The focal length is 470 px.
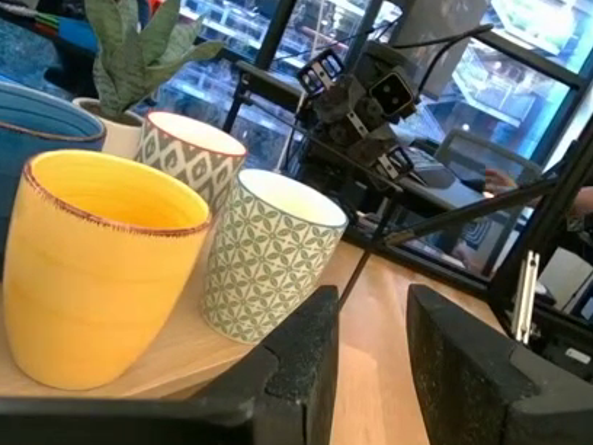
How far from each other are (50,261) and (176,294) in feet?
0.203

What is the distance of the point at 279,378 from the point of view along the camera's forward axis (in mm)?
63

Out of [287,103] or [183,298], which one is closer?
[183,298]

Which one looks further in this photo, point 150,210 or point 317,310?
point 150,210

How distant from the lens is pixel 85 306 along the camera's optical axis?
22.1 cm

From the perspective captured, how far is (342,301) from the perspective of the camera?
21.89 inches

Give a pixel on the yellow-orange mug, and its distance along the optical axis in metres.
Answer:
(96, 281), 0.215 metres

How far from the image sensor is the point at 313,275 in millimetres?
328

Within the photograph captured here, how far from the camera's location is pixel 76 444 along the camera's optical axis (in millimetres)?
37

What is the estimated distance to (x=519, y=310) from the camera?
26.66 inches

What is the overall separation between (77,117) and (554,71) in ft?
9.906

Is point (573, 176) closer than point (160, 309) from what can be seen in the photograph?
No

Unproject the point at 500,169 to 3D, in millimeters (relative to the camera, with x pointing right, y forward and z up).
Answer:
(807, 1805, 209)

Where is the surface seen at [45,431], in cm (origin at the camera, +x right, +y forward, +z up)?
(-1.9, 3.7, -1.6)

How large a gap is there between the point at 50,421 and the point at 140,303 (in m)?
0.202

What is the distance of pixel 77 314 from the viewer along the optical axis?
0.223m

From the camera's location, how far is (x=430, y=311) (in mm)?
87

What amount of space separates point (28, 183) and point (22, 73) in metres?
3.135
